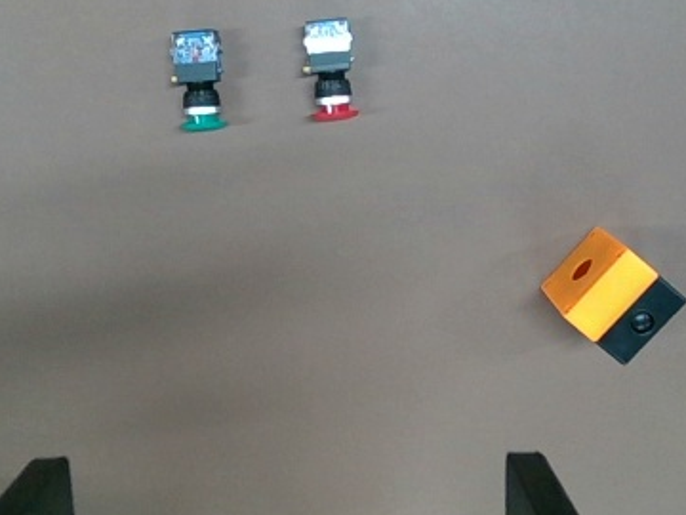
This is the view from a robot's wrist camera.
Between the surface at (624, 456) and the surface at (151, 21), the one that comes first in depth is the surface at (151, 21).
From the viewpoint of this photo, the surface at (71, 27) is twenty-three inches away.
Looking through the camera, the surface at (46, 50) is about twenty-three inches away.
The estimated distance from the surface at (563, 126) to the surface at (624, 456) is twelve inches.
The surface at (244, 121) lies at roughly twenty-four inches from the camera.
